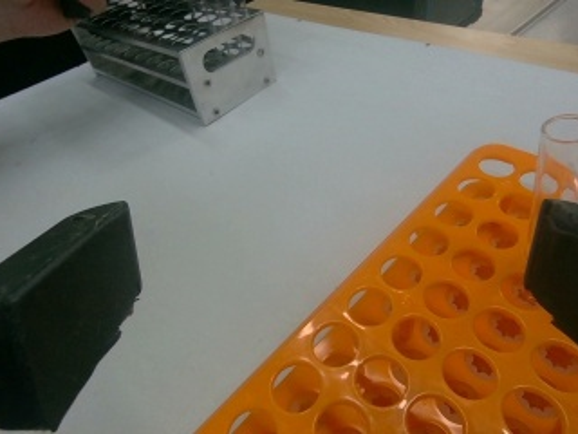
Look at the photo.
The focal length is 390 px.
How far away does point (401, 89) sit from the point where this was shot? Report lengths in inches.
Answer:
approximately 15 inches
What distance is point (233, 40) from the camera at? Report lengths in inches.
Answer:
approximately 15 inches
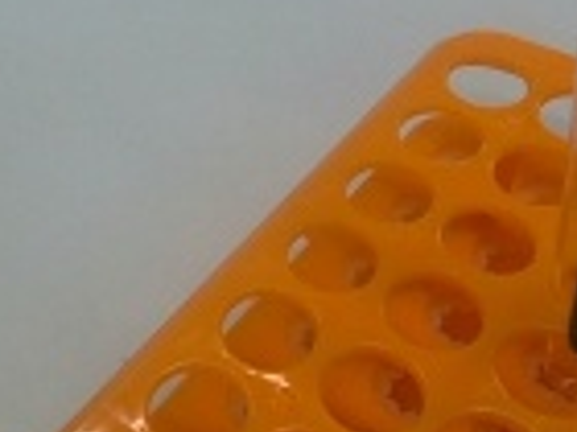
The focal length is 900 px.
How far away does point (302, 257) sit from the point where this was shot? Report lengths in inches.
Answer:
approximately 8 inches
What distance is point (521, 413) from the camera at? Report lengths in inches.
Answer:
approximately 7 inches
